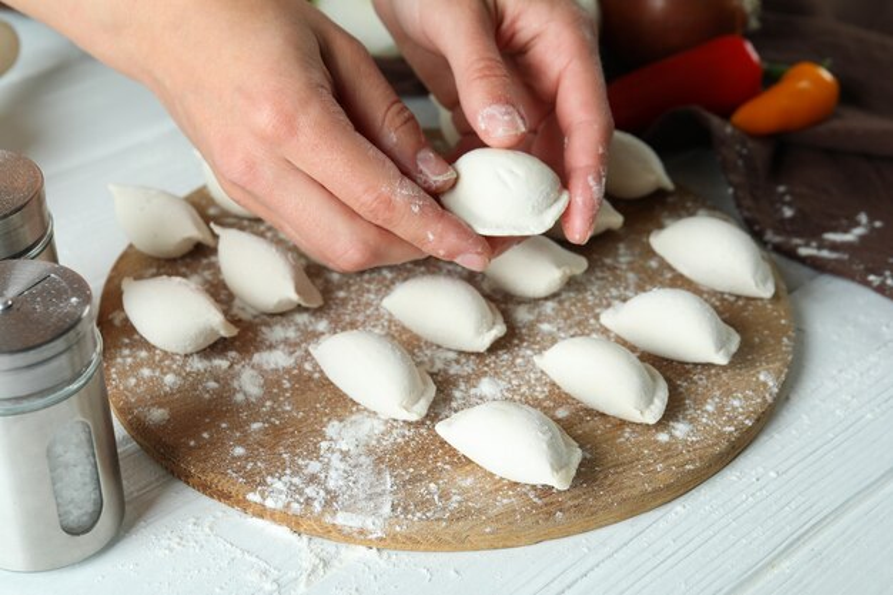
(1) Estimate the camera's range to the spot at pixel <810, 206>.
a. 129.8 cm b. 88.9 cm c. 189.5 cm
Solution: b
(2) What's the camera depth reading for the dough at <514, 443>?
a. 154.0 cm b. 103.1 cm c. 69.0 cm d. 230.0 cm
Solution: c
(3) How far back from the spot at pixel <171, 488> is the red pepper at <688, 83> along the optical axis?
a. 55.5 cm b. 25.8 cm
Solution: b
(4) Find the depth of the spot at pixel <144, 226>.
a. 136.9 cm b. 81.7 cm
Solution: b
